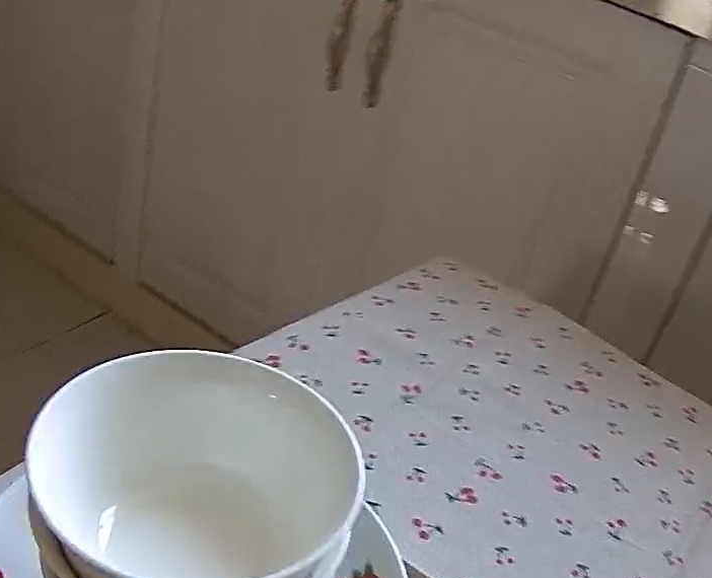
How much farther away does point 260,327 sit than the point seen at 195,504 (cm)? 91.1 cm
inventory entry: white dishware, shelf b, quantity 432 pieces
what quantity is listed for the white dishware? the entry lists 432 pieces.
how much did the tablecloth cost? can't tell from a photo
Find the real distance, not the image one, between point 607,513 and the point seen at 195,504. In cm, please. 25.3 cm
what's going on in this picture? a shiny white cup or bowl sits over a plate in the foreground, with a cherry-print covered table and pale cabinet doors behind it.
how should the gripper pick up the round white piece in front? gently, by the rim
